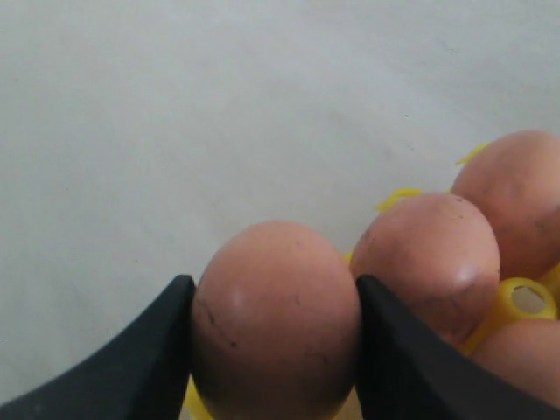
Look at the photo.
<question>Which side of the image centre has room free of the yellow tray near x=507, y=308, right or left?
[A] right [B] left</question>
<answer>B</answer>
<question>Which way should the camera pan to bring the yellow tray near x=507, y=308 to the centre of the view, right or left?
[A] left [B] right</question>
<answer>B</answer>
